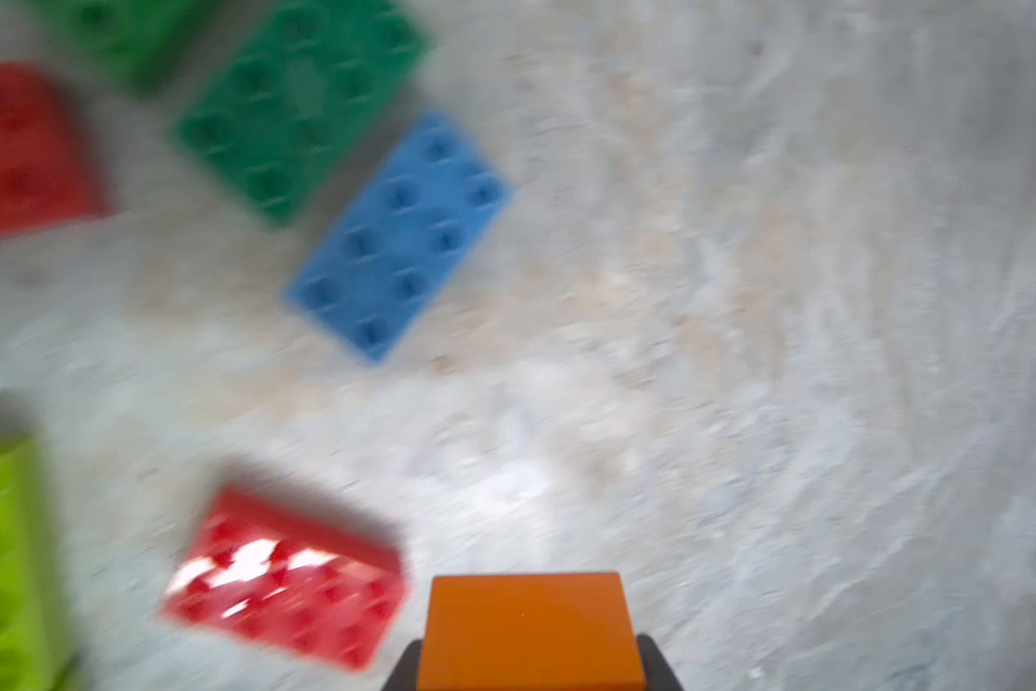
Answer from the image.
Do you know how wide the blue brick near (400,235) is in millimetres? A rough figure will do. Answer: It's about 32 mm across.
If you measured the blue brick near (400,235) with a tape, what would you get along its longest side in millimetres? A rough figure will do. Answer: 62 mm.
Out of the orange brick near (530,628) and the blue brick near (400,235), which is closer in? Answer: The orange brick is nearer.
